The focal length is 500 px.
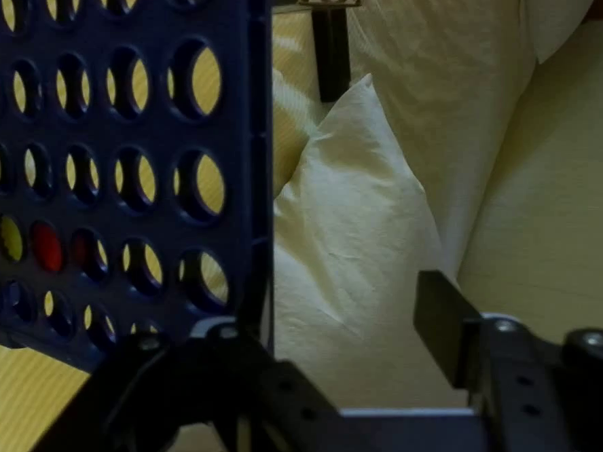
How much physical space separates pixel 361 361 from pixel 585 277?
95.0 centimetres

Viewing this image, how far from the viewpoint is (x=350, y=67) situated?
702 mm

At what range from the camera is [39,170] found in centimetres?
21.8

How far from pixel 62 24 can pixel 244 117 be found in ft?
0.307

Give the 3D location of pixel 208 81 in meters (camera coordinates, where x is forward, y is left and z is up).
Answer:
(0.436, 0.082, 0.127)

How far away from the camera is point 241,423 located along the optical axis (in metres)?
0.103

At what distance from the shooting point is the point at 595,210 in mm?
1315

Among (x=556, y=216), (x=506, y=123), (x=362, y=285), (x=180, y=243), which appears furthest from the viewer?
(x=506, y=123)

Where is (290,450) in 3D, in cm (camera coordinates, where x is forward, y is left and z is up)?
(7.9, 0.2, -3.6)

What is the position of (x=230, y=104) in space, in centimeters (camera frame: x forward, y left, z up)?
(15.9, 2.3, 3.9)

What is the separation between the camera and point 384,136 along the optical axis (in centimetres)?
55.1

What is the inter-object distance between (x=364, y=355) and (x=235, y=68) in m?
0.420

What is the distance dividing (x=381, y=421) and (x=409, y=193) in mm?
458

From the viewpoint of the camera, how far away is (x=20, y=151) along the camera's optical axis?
0.219 metres

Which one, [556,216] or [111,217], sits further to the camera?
[556,216]

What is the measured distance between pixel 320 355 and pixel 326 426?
426 millimetres

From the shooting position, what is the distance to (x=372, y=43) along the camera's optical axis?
0.753m

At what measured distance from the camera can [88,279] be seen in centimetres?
21.4

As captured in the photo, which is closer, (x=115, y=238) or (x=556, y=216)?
(x=115, y=238)

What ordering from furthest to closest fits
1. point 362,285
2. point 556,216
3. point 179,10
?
point 556,216
point 362,285
point 179,10

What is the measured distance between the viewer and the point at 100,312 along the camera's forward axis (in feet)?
0.716

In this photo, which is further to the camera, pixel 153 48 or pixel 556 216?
pixel 556 216

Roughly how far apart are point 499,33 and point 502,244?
0.523 metres
